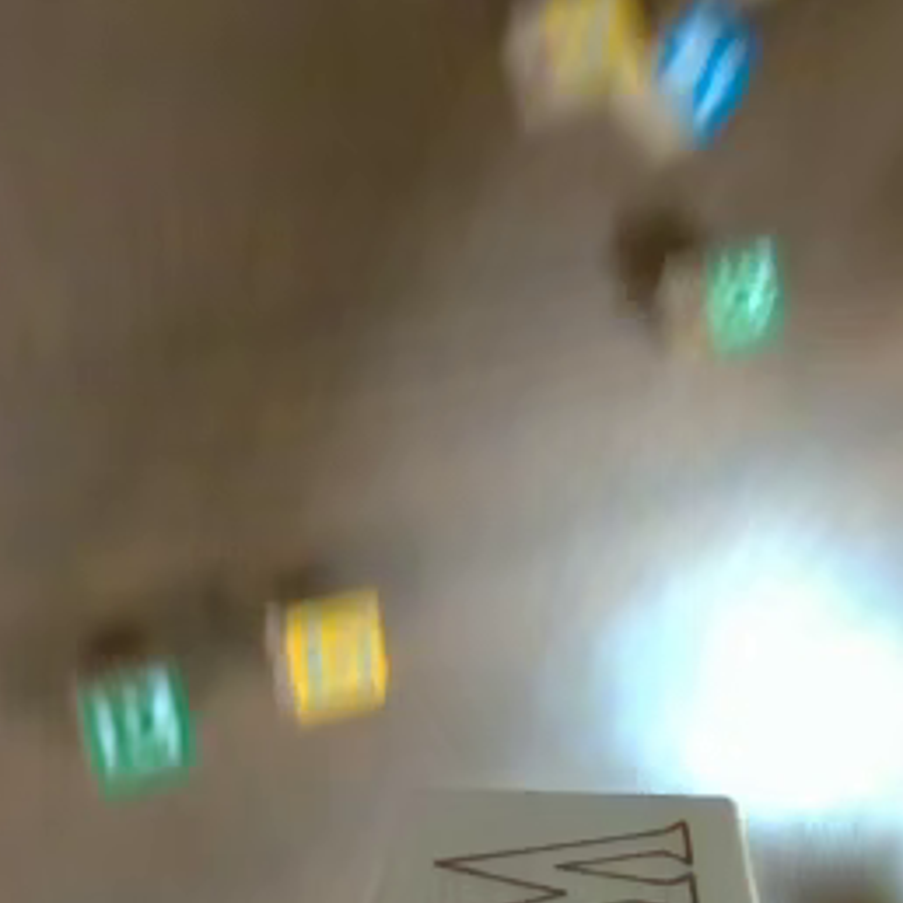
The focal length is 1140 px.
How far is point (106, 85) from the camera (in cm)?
33.8
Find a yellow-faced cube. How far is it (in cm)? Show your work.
Location: (327, 635)
Edge pixels: (323, 599), (339, 714)
Size in the image = √((339 - 323)² + (714 - 599)²) = 116 px
Real size ≈ 3.8 cm
Depth = focal length · real size / size in the image = 1140 · 3.8 / 116 = 37.3 cm
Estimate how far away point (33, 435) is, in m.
0.347
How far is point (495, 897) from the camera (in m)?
0.090
